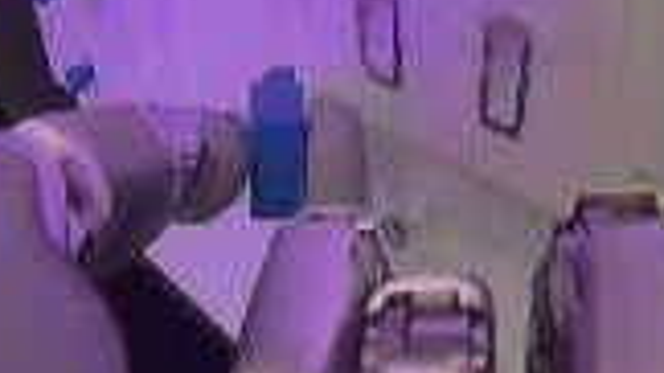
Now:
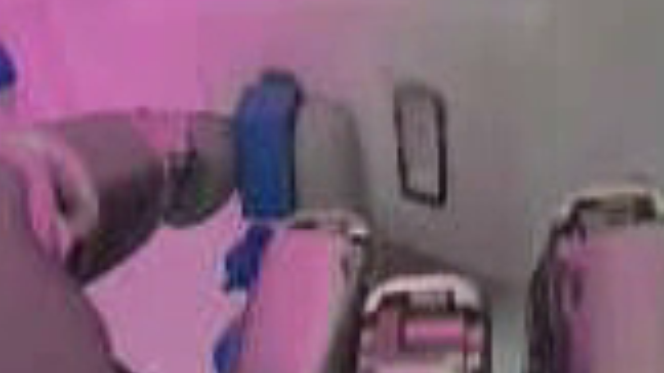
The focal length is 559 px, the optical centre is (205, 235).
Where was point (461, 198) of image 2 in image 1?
[533, 133]
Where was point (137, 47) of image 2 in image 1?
out of view
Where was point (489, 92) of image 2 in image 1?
[572, 39]
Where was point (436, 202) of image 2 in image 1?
[510, 133]
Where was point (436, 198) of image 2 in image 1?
[511, 129]
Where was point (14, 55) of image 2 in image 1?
out of view
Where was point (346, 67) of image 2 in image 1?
out of view
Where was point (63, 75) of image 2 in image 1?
out of view
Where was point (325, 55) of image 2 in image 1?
out of view
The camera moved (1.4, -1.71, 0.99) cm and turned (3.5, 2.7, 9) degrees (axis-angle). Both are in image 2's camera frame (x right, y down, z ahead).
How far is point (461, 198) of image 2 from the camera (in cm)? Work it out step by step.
In image 1: (533, 133)
Lens distortion: too large to triangulate
Depth: about 11.5 cm
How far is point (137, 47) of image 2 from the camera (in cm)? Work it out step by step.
In image 1: out of view, so can't triangulate
Depth: about 16.6 cm
